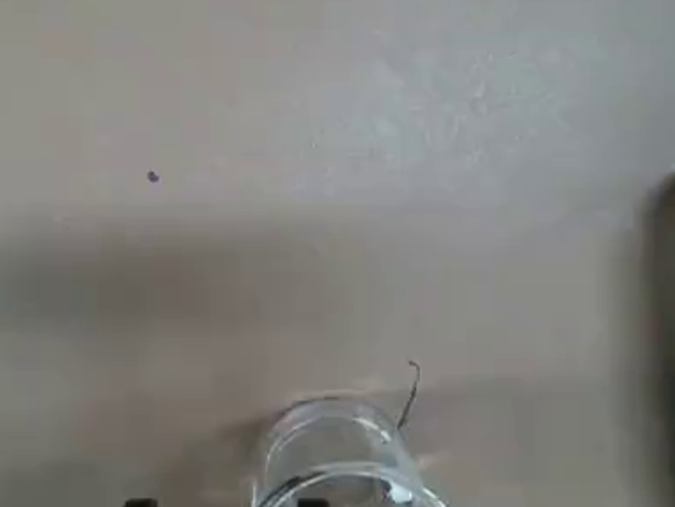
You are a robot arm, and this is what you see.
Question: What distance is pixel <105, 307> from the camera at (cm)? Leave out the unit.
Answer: 19.3

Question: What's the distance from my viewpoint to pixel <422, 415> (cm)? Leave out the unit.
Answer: 20.3

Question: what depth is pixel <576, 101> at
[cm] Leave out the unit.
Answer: 20.0

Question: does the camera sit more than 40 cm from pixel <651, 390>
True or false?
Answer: false

